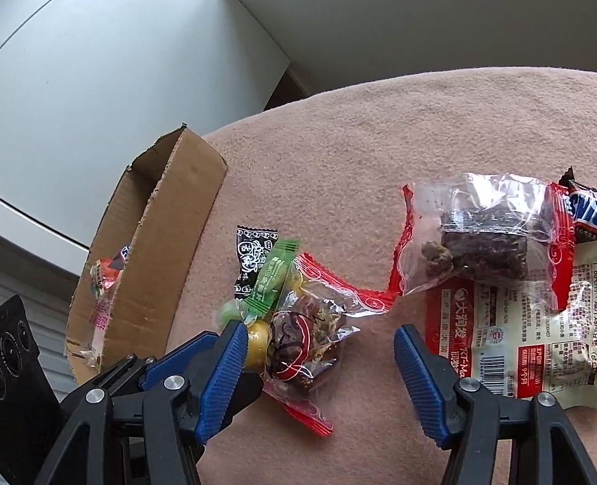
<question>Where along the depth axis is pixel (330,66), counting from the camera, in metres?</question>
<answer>approximately 0.631m</answer>
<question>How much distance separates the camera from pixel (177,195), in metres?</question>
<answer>approximately 0.226m</answer>
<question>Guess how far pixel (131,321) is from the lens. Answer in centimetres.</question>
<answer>approximately 18.9cm</answer>
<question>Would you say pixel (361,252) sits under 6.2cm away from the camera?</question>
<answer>no</answer>
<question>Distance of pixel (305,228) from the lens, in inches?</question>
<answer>approximately 7.2in</answer>
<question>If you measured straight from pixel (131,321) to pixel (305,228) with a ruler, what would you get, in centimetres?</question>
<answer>approximately 15.2cm</answer>
